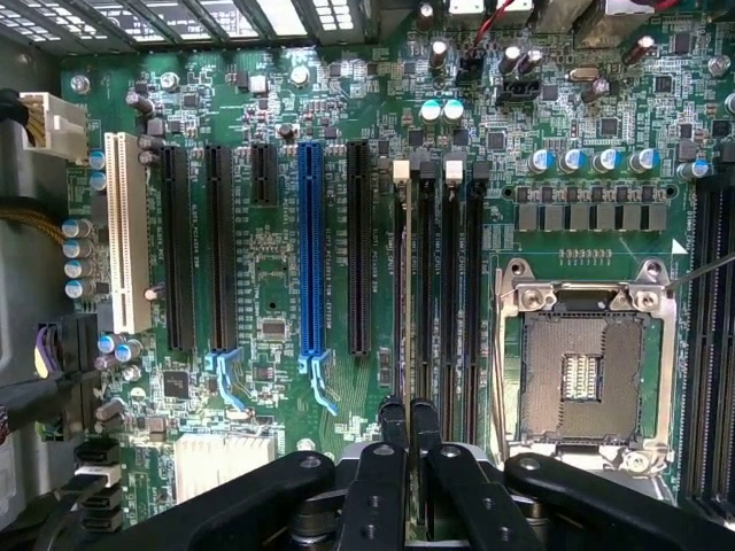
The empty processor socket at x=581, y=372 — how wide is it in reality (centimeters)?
5.0 centimeters.
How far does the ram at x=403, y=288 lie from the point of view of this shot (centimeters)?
19.7 centimeters.
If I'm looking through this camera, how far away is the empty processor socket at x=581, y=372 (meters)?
0.194 meters.
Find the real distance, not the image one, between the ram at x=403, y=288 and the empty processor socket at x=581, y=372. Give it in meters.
0.085 meters.
